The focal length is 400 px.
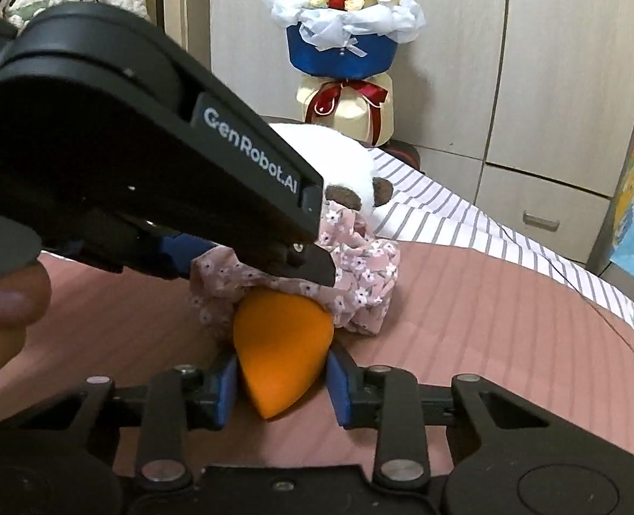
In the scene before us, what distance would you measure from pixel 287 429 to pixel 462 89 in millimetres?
855

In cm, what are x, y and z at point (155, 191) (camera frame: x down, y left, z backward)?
(-1.5, 3.7, -8.6)

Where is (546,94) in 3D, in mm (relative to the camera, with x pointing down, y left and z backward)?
(-353, -510, -732)

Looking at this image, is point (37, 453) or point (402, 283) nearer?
point (37, 453)

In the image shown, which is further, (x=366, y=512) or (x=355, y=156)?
(x=355, y=156)

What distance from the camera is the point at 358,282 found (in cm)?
16.1

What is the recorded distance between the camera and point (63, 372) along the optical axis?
0.151 metres

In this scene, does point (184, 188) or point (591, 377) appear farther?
point (591, 377)

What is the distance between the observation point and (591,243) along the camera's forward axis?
2.817ft

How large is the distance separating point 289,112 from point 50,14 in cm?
96.4

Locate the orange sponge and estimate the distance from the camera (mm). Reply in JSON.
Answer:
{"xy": [278, 345], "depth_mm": 131}

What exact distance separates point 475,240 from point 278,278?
0.183 m

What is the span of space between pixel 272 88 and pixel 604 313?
904 mm

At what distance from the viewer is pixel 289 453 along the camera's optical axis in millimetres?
136

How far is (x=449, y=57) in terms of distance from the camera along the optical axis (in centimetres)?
77.1

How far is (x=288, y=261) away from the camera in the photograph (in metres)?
0.135

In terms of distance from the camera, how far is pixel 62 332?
170 mm

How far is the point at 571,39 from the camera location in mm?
644
